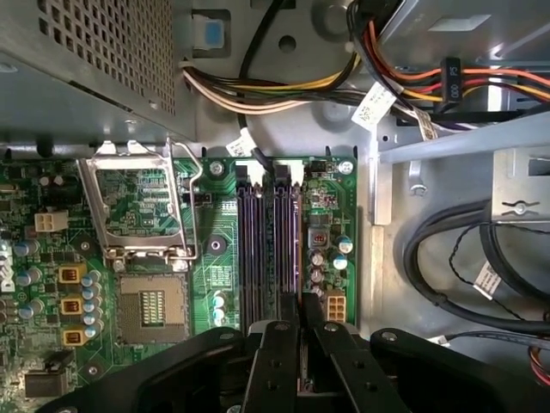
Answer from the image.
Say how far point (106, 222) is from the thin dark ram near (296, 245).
10.8 centimeters
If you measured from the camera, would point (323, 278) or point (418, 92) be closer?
point (418, 92)
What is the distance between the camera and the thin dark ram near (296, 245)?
18.0 centimeters
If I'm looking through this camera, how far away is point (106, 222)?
19.1 centimeters
